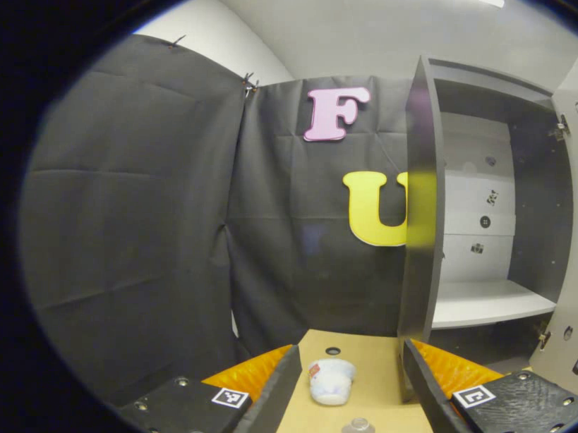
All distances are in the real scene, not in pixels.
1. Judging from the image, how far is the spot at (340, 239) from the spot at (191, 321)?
696 mm
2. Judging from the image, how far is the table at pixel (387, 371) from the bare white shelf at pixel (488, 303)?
432 mm
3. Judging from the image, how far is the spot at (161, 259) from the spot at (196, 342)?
383 mm
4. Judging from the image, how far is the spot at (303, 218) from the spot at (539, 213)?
836 mm
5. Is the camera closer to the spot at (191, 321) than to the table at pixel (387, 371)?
no
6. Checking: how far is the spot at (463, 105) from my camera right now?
432 mm
